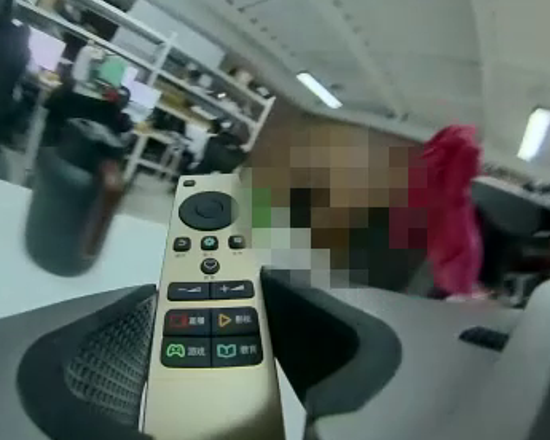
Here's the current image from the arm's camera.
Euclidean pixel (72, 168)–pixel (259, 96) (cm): 373.1
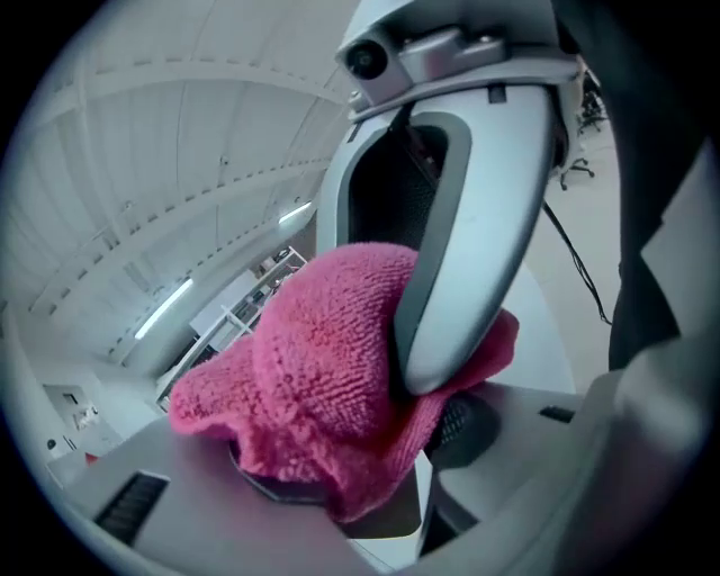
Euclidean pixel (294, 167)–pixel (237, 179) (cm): 127.6
